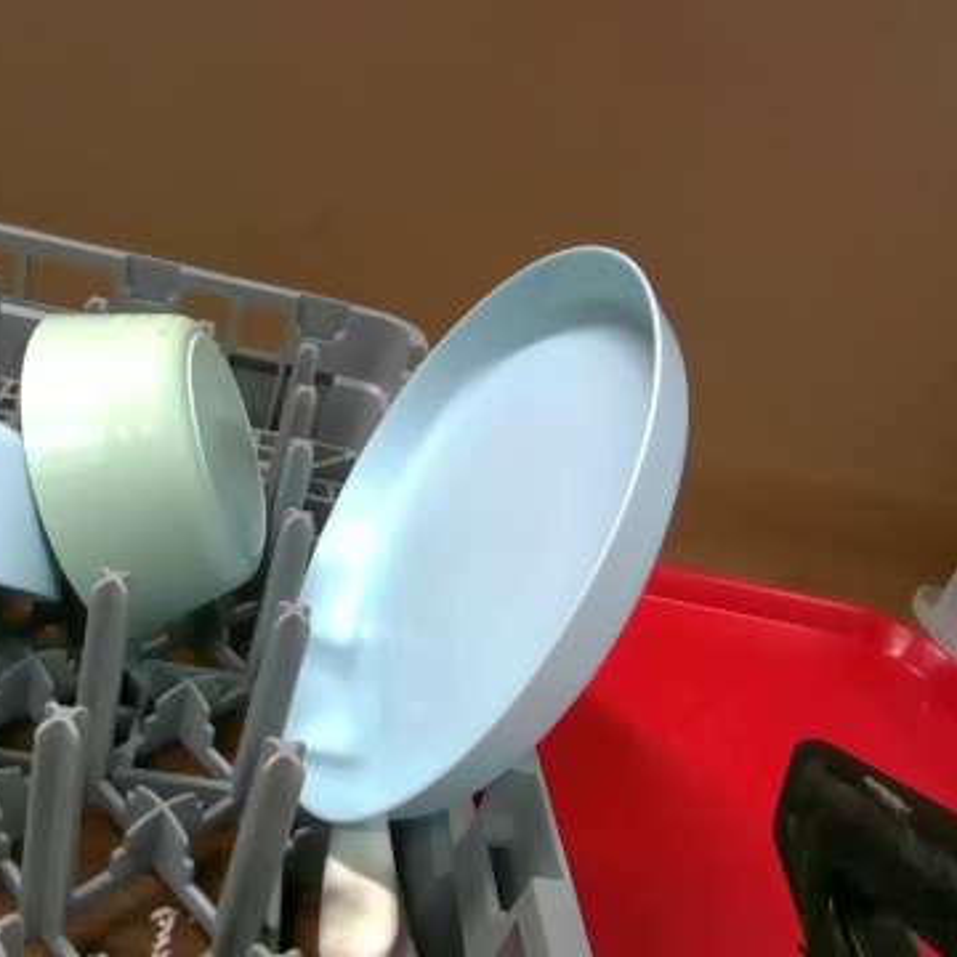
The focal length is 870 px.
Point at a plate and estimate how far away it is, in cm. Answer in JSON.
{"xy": [498, 535], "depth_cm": 28.2}
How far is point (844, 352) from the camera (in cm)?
65.0
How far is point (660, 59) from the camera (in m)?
0.54
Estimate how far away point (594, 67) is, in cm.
53.7
